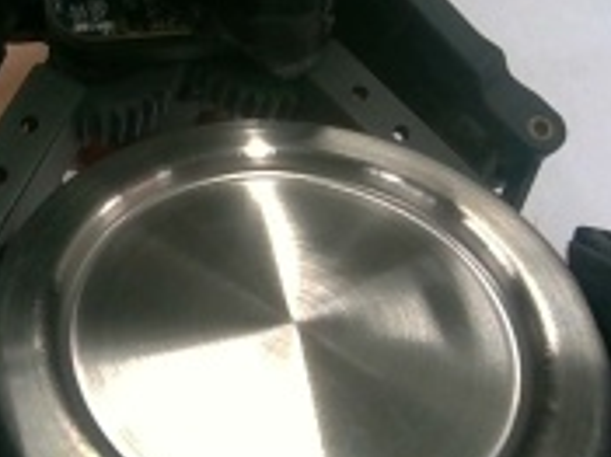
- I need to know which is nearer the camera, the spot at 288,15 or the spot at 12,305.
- Looks like the spot at 12,305.
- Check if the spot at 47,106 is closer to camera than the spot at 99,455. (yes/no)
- no
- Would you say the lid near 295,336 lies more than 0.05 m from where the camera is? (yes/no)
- yes
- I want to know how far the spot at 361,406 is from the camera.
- I'd say 0.080 m.
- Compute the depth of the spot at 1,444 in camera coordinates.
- The camera is 0.072 m from the spot at 1,444.
